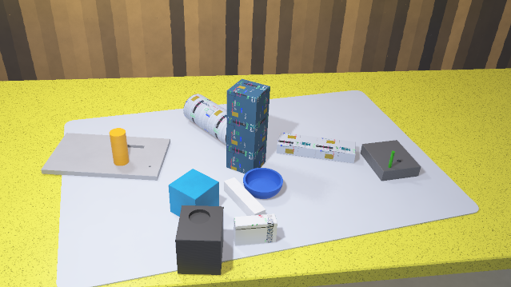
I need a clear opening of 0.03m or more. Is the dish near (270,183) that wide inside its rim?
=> yes
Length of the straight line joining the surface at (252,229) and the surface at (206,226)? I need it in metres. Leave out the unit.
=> 0.07
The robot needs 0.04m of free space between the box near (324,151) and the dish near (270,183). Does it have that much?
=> yes
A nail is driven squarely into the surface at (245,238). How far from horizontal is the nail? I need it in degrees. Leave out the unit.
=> 0
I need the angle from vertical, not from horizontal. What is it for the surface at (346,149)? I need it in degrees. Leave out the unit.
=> 88
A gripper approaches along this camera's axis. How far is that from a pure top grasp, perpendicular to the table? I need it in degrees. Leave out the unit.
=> 56
